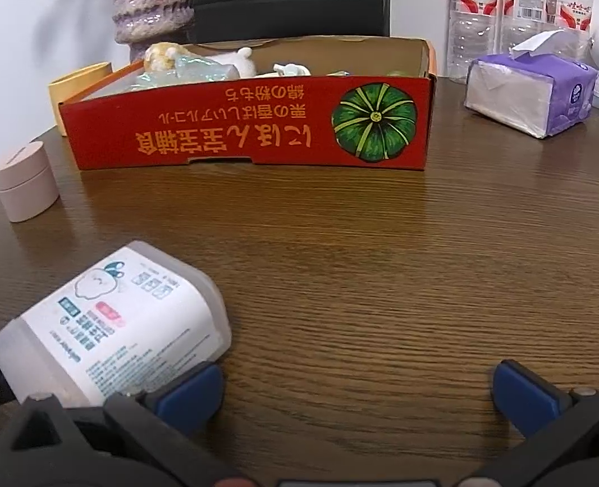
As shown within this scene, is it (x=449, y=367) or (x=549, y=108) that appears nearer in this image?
(x=449, y=367)

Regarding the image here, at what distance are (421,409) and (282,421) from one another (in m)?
0.050

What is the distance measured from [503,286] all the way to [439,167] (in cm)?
13.3

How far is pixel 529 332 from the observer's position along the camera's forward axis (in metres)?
0.157

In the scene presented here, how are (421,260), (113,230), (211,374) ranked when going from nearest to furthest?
(211,374) → (421,260) → (113,230)

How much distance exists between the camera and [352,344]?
0.539 ft

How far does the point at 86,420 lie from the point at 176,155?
0.906ft

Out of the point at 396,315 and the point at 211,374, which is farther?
the point at 396,315

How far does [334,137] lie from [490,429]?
0.218m

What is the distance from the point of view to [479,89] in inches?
14.57

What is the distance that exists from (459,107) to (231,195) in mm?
278

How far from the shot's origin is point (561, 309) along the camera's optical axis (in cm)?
16.4

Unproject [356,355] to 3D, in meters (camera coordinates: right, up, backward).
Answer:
(0.022, -0.044, -0.160)

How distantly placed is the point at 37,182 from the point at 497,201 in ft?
1.132

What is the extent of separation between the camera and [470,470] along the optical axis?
11.2cm

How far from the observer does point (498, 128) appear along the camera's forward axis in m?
0.357

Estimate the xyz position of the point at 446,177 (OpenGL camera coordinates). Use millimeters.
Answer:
(102, 47, -277)

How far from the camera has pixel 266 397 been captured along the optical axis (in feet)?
0.484

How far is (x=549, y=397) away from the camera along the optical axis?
0.275 feet

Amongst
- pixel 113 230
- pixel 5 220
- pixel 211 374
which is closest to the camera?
pixel 211 374

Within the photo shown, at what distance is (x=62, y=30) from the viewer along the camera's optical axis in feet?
2.142

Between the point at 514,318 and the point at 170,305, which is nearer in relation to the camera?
the point at 170,305

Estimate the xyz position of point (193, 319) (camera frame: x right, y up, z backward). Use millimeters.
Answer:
(-37, -26, -142)
